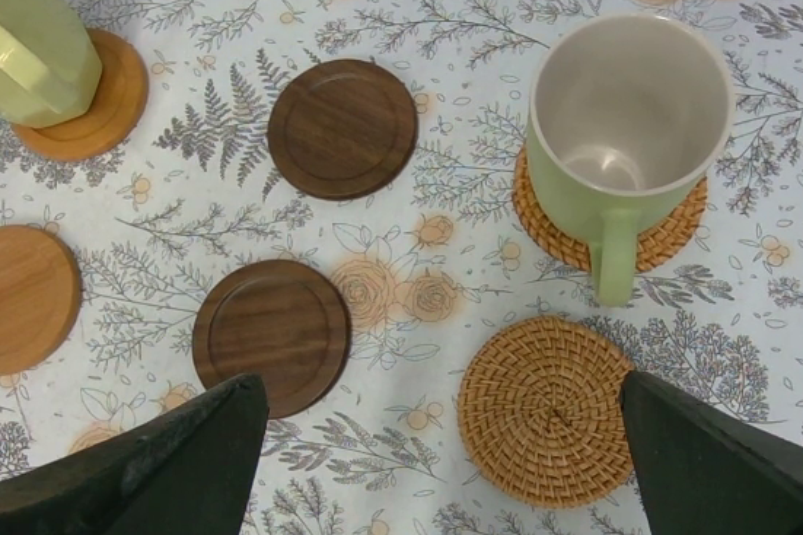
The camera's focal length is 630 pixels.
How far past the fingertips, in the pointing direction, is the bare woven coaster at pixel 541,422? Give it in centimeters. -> Estimated 8.4 centimeters.
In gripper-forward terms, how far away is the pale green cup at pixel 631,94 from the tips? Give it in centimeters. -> 18.9 centimeters forward.
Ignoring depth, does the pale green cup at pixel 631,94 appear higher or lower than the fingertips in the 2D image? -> The pale green cup at pixel 631,94 is higher in the 2D image.
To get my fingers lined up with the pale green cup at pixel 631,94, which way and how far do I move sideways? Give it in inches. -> 3.5 inches right, more or less.
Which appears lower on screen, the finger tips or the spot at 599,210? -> In the picture, the finger tips appear lower than the spot at 599,210.
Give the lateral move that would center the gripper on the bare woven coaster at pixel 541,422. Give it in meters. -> About 0.050 meters right, I think.
